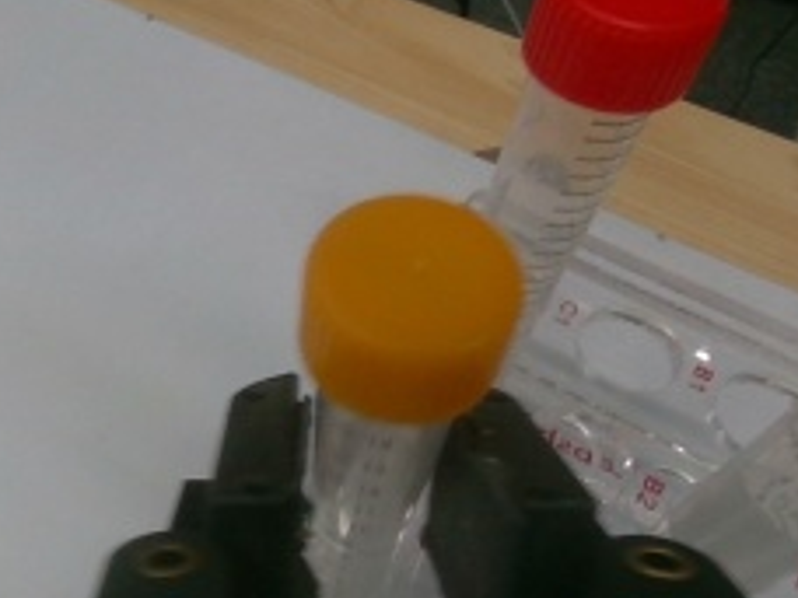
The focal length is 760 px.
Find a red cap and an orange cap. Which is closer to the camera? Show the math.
Red cap: pixel (621, 36), depth ≈ 8.4 cm
Orange cap: pixel (414, 271), depth ≈ 5.9 cm
Depths: 5.9 < 8.4
Closer: orange cap
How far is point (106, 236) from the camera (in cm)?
23.2
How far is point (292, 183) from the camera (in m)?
0.244
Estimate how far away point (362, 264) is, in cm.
5.9
